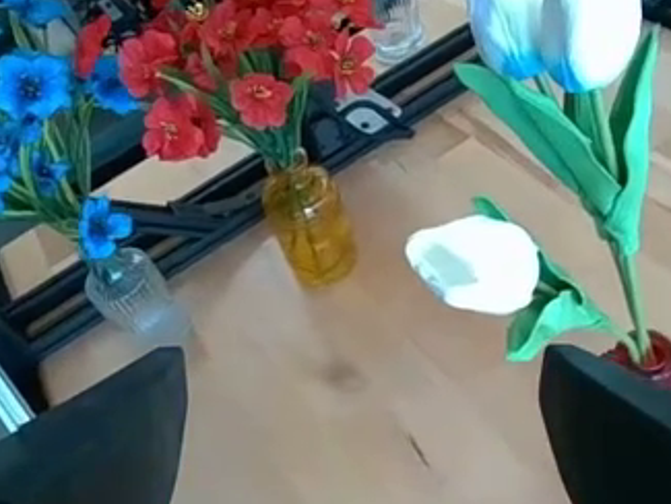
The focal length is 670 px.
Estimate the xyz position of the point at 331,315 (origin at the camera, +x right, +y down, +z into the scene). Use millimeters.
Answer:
(-4, 54, 582)

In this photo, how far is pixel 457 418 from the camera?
0.49 meters

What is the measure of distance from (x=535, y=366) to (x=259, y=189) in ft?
1.07

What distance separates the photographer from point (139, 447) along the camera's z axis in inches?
3.17

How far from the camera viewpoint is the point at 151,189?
0.76m

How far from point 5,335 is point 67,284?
0.09 meters

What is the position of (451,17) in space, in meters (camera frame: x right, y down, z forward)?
(0.137, -0.280, 0.809)

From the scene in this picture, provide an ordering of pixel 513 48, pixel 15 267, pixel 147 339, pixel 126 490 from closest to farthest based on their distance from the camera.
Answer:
pixel 126 490
pixel 513 48
pixel 147 339
pixel 15 267

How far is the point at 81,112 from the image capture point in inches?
15.12

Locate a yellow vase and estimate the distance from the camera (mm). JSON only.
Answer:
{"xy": [310, 230], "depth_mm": 552}

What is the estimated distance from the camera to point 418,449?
0.49 m

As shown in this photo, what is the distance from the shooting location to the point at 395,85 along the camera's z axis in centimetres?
74.3

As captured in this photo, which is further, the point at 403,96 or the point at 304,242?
the point at 403,96

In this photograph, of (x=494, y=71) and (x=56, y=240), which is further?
(x=56, y=240)

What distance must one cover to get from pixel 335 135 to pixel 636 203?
1.399 feet

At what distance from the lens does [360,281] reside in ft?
1.96

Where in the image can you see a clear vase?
(126, 288)

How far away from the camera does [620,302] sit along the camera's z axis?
0.53m

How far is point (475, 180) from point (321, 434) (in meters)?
0.28
